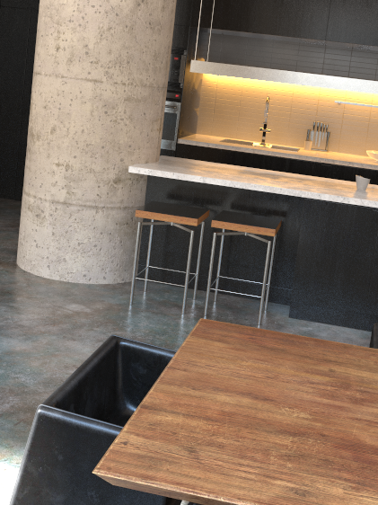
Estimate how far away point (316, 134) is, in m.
9.259
